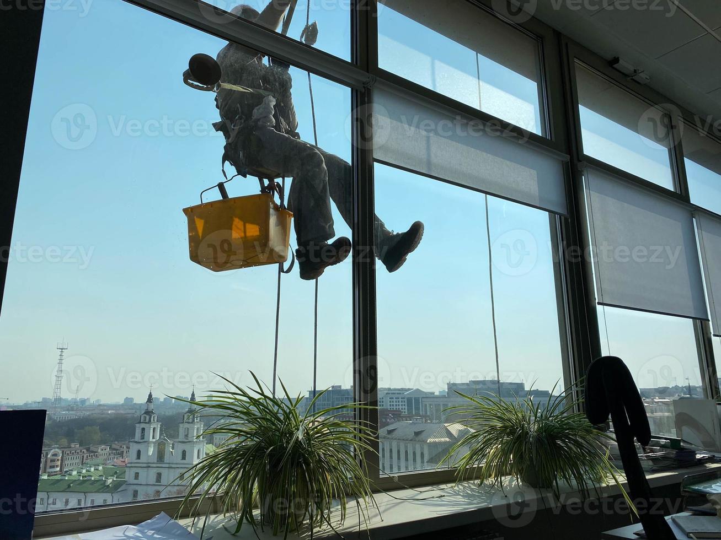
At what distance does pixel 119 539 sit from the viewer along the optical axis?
151cm

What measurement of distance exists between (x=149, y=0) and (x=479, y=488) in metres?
2.42

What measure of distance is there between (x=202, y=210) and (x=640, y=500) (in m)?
1.56

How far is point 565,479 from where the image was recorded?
2219 mm

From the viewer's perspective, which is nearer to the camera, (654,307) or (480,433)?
(480,433)

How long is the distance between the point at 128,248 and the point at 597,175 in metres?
3.02

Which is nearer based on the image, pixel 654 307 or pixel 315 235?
pixel 315 235

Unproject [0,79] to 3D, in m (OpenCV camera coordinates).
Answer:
(-1.12, -0.60, 1.67)

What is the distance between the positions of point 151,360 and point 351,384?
83 centimetres

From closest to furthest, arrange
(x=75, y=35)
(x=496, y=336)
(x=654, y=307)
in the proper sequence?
(x=75, y=35) < (x=496, y=336) < (x=654, y=307)

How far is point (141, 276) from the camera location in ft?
6.32

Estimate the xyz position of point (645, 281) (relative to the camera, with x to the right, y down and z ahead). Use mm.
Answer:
(1945, 77, 3635)

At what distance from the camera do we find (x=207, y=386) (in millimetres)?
1937

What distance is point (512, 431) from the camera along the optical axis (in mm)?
2346

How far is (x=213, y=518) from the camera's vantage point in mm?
1753

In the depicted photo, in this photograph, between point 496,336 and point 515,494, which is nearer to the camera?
point 515,494

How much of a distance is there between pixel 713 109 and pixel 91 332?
533 cm

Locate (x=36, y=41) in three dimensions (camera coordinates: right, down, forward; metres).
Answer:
(-1.07, -0.75, 1.75)

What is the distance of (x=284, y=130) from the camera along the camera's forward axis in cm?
226

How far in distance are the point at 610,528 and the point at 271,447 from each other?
1.95 meters

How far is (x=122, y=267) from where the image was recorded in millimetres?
1893

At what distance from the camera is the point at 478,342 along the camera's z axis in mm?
2811

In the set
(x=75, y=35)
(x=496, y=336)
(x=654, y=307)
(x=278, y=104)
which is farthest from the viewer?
(x=654, y=307)
